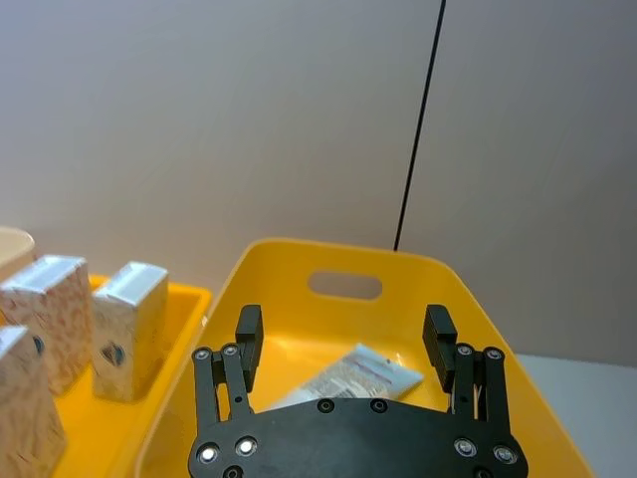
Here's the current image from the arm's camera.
Query: What is the depth value of the carton at [129, 304] (metres)?
Result: 0.289
Query: What's the end-to-end length of the carton at [129, 304] (metres)?
Result: 0.114
